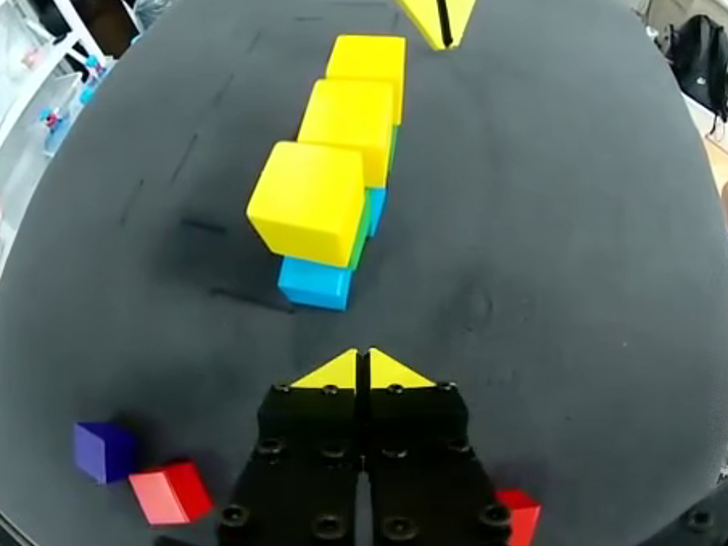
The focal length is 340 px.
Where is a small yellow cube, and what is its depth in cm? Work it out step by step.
Position in the image: (348, 113)
Edges: (300, 128), (390, 136)
Span in pixels = sqrt((390 - 300)**2 + (136 - 128)**2) = 90 px
Physical span ~ 3.1 cm
Distance from the camera = focal length * physical span / span in pixels = 340 * 3.1 / 90 = 11.7 cm
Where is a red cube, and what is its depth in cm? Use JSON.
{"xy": [512, 498], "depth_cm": 11.4}
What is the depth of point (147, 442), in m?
0.143
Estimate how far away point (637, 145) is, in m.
0.207
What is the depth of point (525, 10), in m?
0.291
